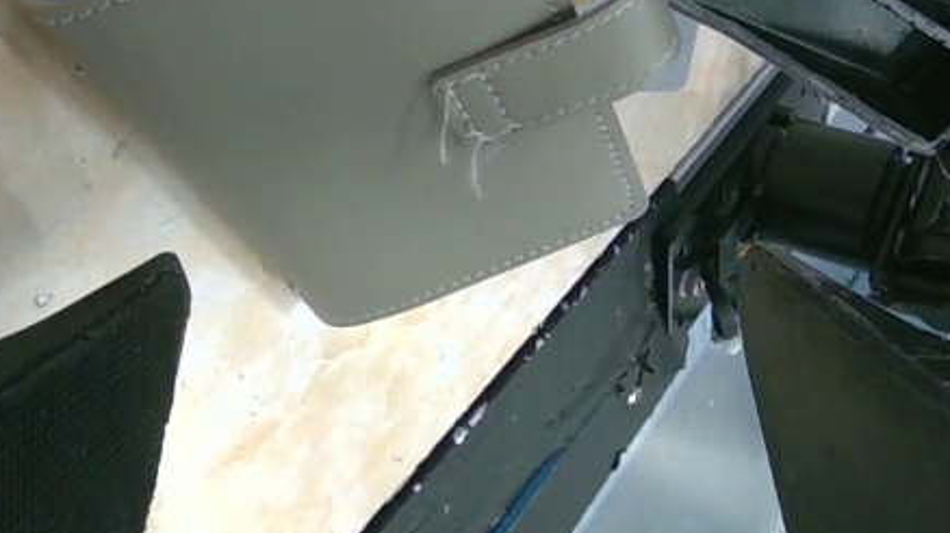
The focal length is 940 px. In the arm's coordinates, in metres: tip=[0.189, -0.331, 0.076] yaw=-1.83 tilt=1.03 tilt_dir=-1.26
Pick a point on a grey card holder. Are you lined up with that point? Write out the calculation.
Grey card holder: at (328, 31)
Going straight down, the gripper lands at: (314, 216)
Offset right in the picture ~ -0.007 m
Offset up in the picture ~ 0.037 m
Picture right, in the arm's axes = (cos(yaw), sin(yaw)) = (cos(-1.83), sin(-1.83)) = (-0.256, -0.967)
Picture up, in the arm's axes = (-sin(yaw), cos(yaw)) = (0.967, -0.256)
Move = offset right * picture right + offset up * picture up = -0.007 * (-0.256, -0.967) + 0.037 * (0.967, -0.256) = (0.038, -0.003) m
Goal = tip + move = (0.189, -0.331) + (0.038, -0.003) = (0.227, -0.334) m
Length of the move = sqrt(0.038**2 + (-0.003)**2) = 0.038 m
Lined up (within 0.02 m)? 0.038 >= 0.02, so no
